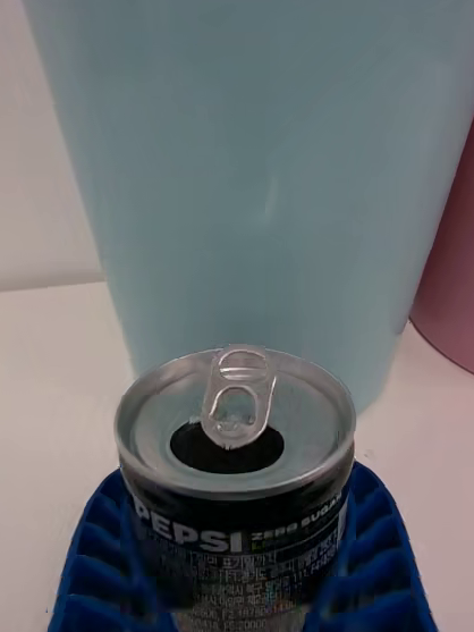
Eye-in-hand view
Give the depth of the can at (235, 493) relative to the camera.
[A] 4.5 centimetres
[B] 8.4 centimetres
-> [B] 8.4 centimetres
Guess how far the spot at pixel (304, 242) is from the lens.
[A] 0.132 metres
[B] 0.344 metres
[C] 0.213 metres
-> [A] 0.132 metres
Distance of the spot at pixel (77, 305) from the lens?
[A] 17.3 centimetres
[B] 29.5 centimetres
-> [B] 29.5 centimetres
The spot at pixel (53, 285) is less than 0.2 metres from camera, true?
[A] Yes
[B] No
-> [B] No
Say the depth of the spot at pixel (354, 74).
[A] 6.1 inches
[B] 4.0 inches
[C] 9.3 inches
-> [B] 4.0 inches
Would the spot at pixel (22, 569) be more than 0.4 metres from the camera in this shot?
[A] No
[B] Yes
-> [A] No
